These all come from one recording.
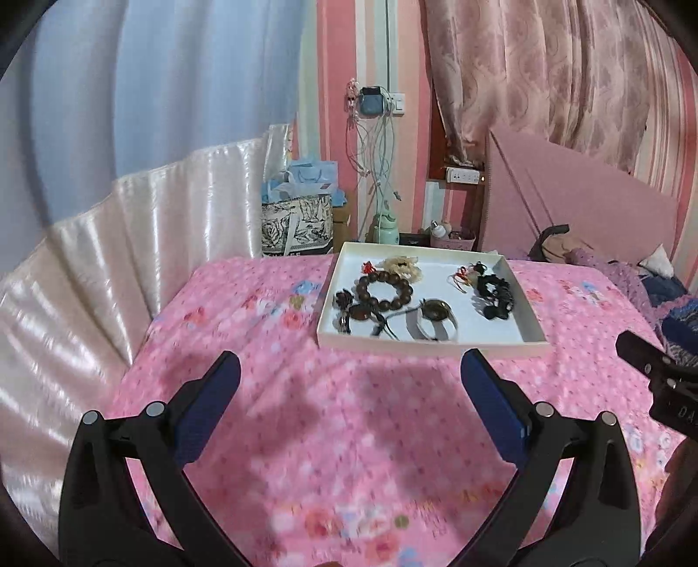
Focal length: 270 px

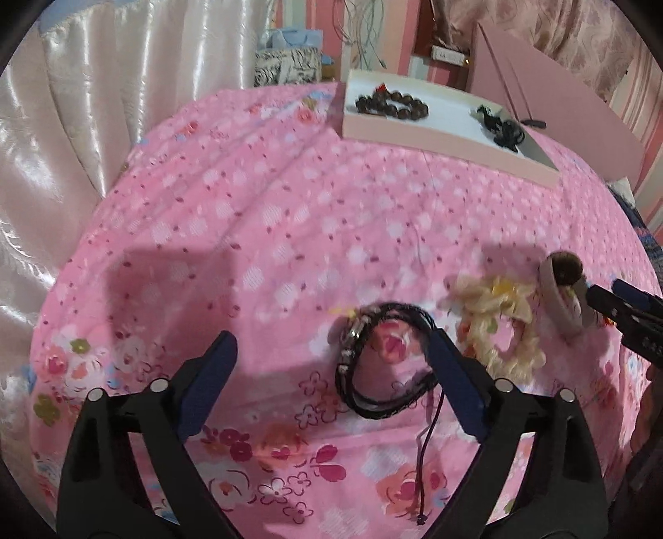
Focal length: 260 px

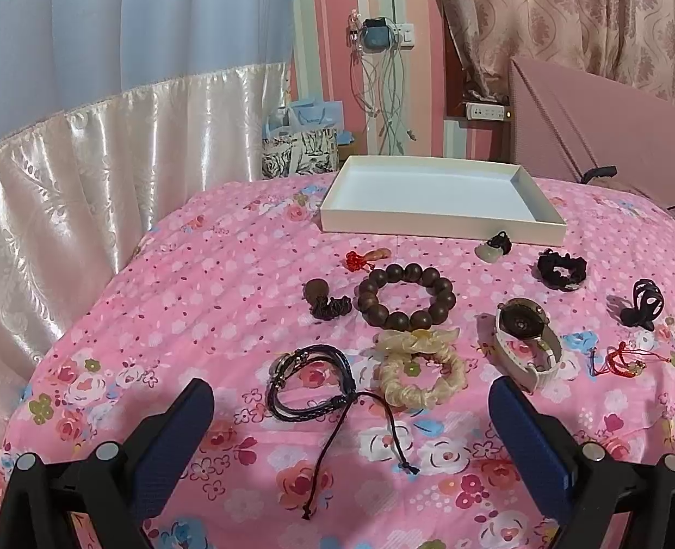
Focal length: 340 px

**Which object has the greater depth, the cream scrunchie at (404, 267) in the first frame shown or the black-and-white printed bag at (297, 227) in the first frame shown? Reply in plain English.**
The black-and-white printed bag is more distant.

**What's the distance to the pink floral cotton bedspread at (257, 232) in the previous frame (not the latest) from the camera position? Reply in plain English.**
Roughly 6.5 in.

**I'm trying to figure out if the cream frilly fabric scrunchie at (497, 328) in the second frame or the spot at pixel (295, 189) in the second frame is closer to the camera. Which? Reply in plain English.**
That's the cream frilly fabric scrunchie at (497, 328) in the second frame.

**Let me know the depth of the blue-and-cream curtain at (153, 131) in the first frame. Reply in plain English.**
The camera is 11.7 in from the blue-and-cream curtain at (153, 131) in the first frame.

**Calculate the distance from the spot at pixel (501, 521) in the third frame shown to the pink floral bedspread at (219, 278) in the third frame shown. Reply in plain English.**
About 13.5 in.

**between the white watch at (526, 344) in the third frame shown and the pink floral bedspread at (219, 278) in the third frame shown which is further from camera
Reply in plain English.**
The pink floral bedspread is deeper.

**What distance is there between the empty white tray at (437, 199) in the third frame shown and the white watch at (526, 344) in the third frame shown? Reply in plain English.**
About 11.9 in apart.

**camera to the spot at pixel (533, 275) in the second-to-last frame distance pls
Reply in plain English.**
7.1 in, roughly.

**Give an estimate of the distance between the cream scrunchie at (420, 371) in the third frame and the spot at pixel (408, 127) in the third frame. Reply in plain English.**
Somewhere around 43.7 in.

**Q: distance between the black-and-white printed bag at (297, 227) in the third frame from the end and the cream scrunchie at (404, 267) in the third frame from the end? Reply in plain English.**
roughly 15.0 in

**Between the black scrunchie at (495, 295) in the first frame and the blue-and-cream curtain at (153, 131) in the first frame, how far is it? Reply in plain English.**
~25.0 in

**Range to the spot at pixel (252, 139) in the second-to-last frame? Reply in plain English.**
Roughly 8.8 in from the viewpoint.

